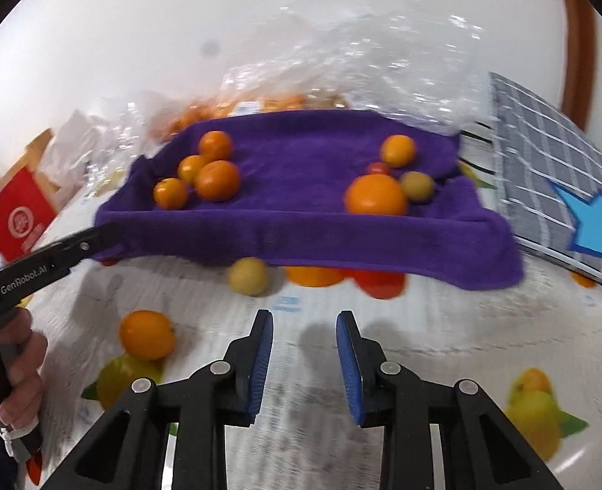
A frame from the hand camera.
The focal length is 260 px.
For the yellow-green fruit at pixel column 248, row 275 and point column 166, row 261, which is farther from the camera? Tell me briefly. Point column 166, row 261 is further.
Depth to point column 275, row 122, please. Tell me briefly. 314 millimetres or so.
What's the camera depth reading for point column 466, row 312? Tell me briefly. The depth is 136 millimetres.
